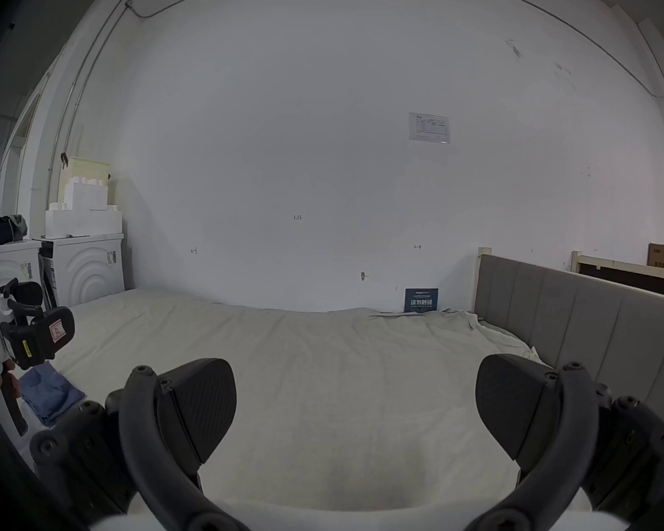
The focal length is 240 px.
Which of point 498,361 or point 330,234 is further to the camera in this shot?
point 330,234

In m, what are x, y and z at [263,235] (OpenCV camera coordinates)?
(-0.362, -0.150, 1.218)

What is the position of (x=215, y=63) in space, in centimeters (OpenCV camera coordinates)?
(-82.3, -129.0, 107.9)

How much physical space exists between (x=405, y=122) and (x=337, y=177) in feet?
1.556

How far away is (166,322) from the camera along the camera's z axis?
0.861 m

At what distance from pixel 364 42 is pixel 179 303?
5.915 ft

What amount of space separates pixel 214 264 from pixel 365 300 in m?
0.864

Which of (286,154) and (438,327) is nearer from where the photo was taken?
(438,327)

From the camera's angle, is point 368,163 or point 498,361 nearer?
point 498,361

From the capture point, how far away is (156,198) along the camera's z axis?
1.263m

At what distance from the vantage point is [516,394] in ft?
0.201

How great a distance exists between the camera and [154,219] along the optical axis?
1285mm

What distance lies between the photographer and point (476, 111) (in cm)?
98.8

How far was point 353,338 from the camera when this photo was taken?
0.862 metres

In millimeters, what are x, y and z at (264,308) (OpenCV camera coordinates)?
(-367, 234, 1269)

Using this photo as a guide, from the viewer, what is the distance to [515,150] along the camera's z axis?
994 mm

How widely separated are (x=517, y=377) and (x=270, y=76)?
157.6cm

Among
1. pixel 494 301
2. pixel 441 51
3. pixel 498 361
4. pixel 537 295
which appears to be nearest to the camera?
pixel 498 361

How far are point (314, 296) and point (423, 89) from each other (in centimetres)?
128.4

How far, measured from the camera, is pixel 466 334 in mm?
787

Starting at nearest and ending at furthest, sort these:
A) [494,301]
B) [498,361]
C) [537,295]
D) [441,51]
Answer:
[498,361] < [537,295] < [494,301] < [441,51]

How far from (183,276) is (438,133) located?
167.7 centimetres

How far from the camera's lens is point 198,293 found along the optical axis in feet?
4.293
